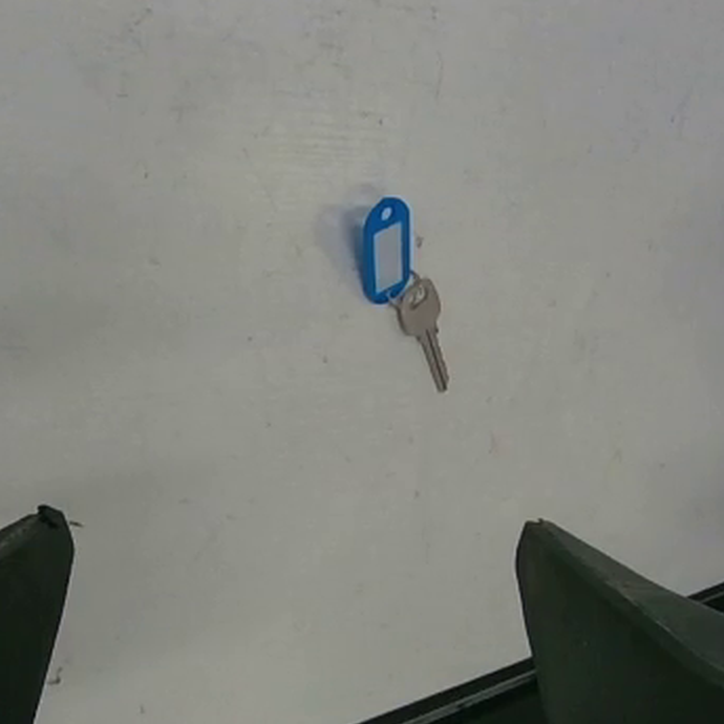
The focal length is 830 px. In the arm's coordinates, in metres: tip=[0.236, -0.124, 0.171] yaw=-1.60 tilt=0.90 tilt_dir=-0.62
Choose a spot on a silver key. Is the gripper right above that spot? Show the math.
Silver key: at (416, 305)
Going straight down, the gripper lands at: (35, 421)
Error right in the image ≈ 0.165 m
Error up in the image ≈ 0.039 m
Image right, in the arm's axes = (cos(yaw), sin(yaw)) = (cos(-1.60), sin(-1.60)) = (-0.029, -1.000)
Image up, in the arm's axes = (-sin(yaw), cos(yaw)) = (1.000, -0.029)
Move = error right × image right + error up × image up = 0.165 × (-0.029, -1.000) + 0.039 × (1.000, -0.029) = (0.034, -0.166) m
Target = tip + move = (0.236, -0.124) + (0.034, -0.166) = (0.270, -0.290) m
Length of the move = √(0.034² + (-0.166)²) = 0.169 m
Lined up (within 0.02 m)? 0.169 ≥ 0.02, so no
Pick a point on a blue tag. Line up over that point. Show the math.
Blue tag: at (389, 236)
Going straight down, the gripper lands at: (35, 421)
Error right in the image ≈ 0.138 m
Error up in the image ≈ 0.066 m
Image right, in the arm's axes = (cos(yaw), sin(yaw)) = (cos(-1.60), sin(-1.60)) = (-0.029, -1.000)
Image up, in the arm's axes = (-sin(yaw), cos(yaw)) = (1.000, -0.029)
Move = error right × image right + error up × image up = 0.138 × (-0.029, -1.000) + 0.066 × (1.000, -0.029) = (0.062, -0.140) m
Target = tip + move = (0.236, -0.124) + (0.062, -0.140) = (0.298, -0.264) m
Length of the move = √(0.062² + (-0.140)²) = 0.153 m
Lined up already (within 0.02 m)? 0.153 ≥ 0.02, so no
